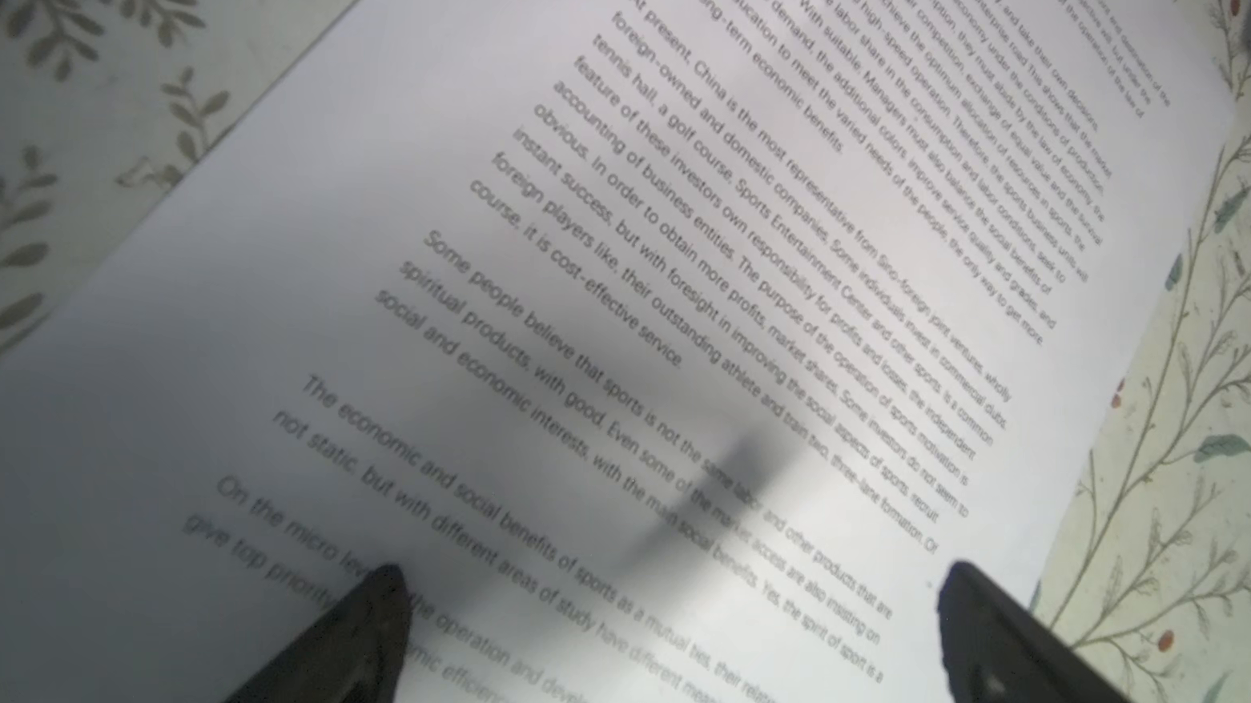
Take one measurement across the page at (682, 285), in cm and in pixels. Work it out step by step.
Actual span: about 26.5 cm
Edge pixels: (86, 285), (1160, 285)
Span in the image = 1160 - 86 = 1074 px
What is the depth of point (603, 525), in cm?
11.1
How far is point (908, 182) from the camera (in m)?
0.14
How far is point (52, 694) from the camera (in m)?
0.08
